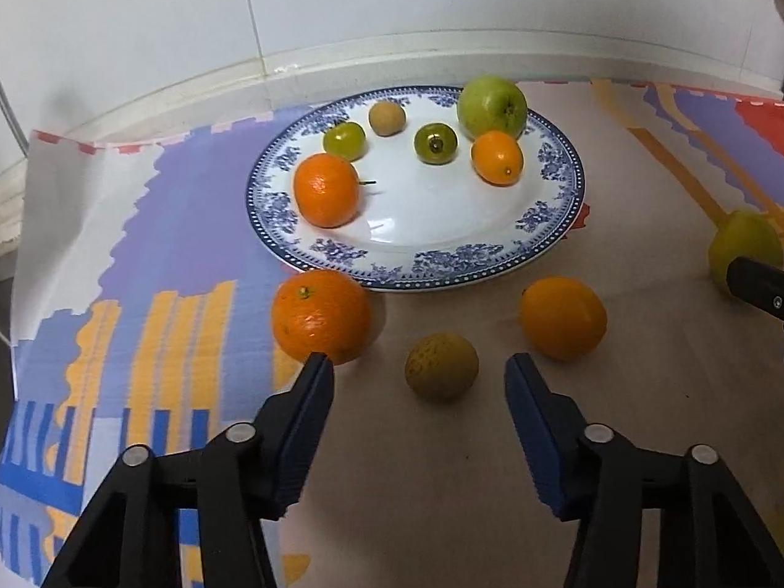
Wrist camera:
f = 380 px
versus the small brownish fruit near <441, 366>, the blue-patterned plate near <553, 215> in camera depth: farther
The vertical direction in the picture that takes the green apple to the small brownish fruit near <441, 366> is down.
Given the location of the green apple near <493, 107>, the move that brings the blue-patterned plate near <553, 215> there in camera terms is 2.4 centimetres left, 7.6 centimetres up and 3.5 centimetres forward.
